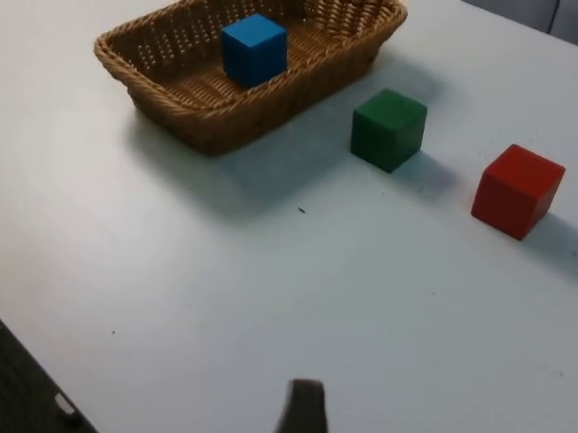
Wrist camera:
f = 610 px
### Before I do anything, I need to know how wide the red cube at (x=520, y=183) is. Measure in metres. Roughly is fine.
0.06 m

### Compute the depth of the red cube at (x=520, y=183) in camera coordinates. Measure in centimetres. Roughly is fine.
50 cm

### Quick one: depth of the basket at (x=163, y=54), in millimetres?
674 mm

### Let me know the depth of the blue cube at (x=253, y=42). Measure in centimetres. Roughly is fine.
62 cm

